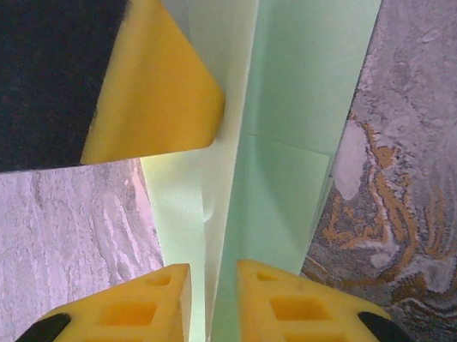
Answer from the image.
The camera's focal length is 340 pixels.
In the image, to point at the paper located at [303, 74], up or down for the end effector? Up.
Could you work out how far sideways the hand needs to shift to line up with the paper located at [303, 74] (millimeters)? 28 mm right.
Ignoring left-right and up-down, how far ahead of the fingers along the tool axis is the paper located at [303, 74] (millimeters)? 34 mm.
